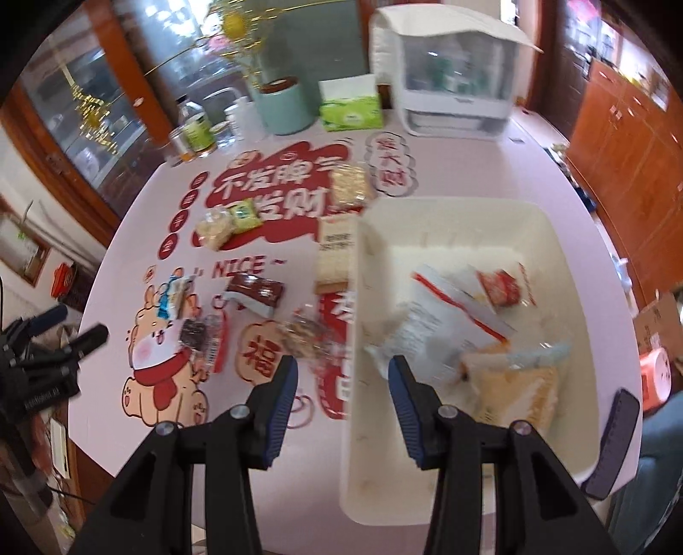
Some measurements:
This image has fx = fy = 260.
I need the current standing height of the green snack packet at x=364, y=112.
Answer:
~3 in
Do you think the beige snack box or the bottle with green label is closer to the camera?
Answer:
The beige snack box
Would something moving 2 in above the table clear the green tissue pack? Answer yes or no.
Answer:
No
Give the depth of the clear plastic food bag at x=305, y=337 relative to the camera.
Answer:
~11 in
